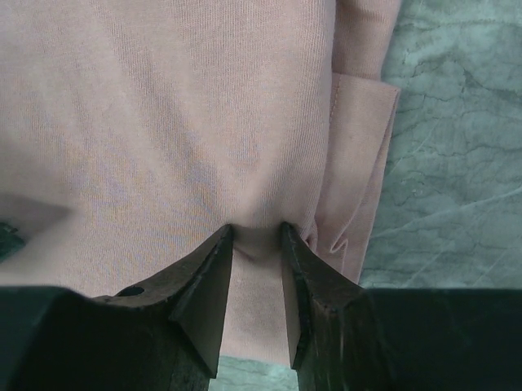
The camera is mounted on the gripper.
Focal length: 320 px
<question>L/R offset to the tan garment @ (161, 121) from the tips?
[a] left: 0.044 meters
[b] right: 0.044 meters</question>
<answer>a</answer>
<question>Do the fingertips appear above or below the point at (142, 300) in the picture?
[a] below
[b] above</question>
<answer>b</answer>
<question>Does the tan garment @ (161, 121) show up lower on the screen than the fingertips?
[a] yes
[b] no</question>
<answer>b</answer>
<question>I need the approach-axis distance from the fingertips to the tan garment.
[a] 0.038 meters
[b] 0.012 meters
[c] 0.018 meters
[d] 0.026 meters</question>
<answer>a</answer>
